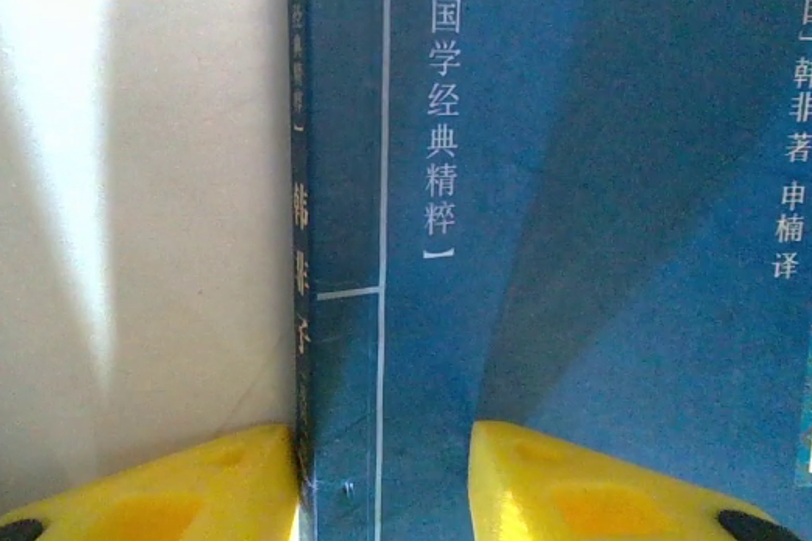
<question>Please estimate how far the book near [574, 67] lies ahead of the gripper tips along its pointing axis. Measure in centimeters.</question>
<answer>I'd say 1.5 centimeters.</answer>
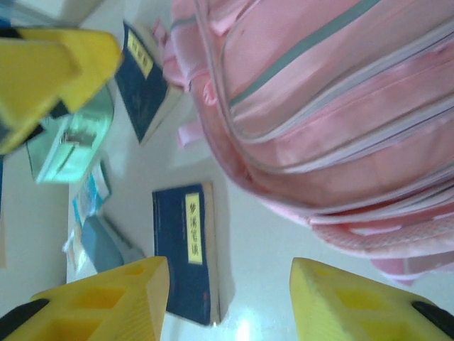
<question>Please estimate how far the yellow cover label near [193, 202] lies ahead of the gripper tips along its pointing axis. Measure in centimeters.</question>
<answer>I'd say 25.6 centimeters.</answer>
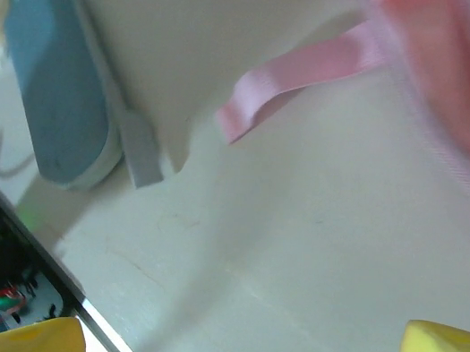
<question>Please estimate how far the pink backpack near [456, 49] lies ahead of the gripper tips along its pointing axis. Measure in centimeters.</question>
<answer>I'd say 7.6 centimeters.</answer>
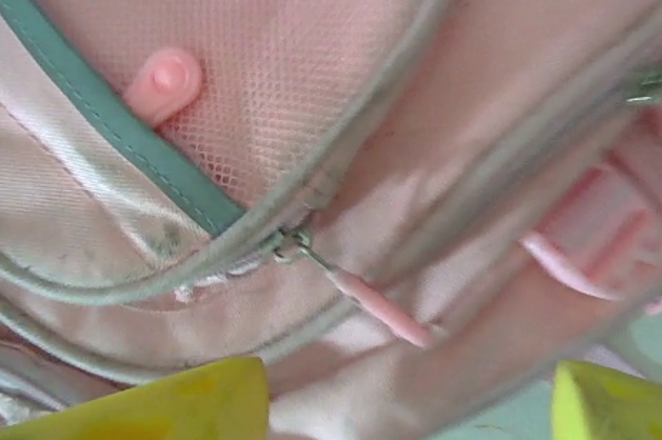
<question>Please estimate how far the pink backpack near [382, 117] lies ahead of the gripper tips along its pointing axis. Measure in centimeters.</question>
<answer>I'd say 6.5 centimeters.</answer>
